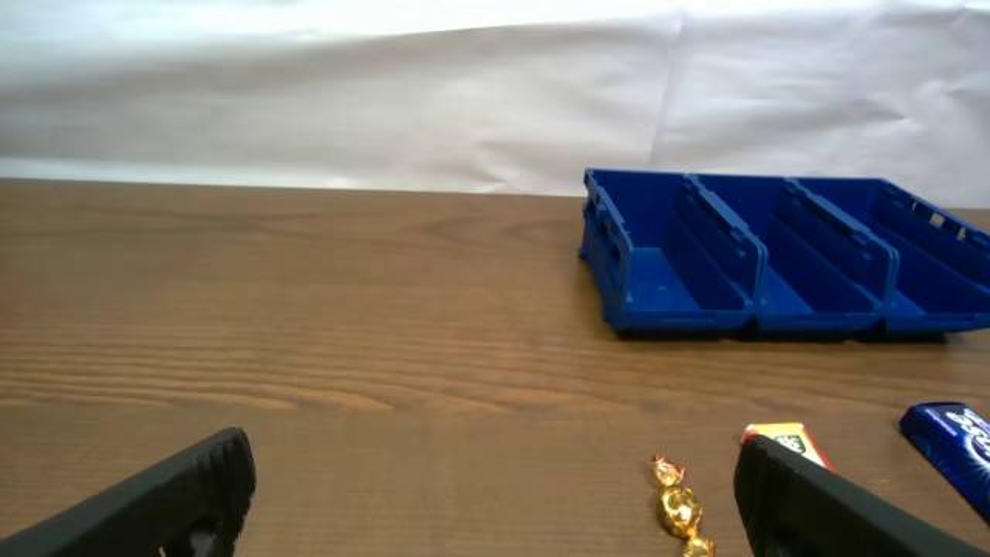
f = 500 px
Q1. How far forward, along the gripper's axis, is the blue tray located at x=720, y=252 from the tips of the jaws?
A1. 30.7 centimeters

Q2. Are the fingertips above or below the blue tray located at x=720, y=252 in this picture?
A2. Below

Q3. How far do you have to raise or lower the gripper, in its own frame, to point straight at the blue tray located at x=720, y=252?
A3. 8.5 centimeters down

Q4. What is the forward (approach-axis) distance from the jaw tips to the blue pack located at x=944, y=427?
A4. 16.8 centimeters

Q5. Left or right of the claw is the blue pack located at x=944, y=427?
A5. Right

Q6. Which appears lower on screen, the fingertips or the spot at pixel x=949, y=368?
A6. The fingertips

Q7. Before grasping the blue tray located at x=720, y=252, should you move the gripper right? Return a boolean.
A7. True

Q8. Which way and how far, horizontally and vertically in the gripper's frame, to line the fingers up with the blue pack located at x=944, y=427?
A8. 25.9 centimeters right, 13.3 centimeters down

